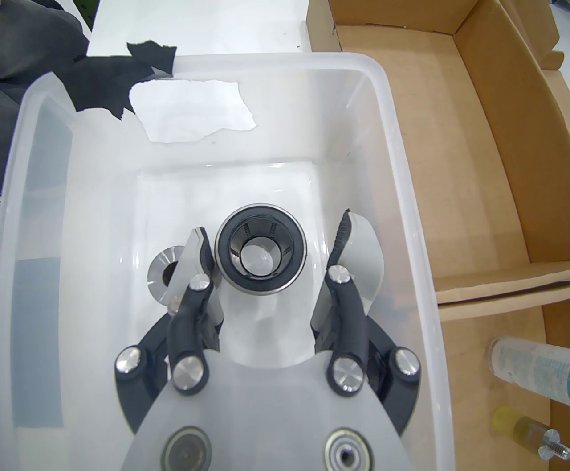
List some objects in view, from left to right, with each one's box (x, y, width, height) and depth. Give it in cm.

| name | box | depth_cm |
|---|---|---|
| clear plastic bin | [0, 54, 454, 417] | 15.5 |
| black tape | [54, 41, 122, 78] | 11.1 |
| silver metal ring | [147, 246, 37, 60] | 13.0 |

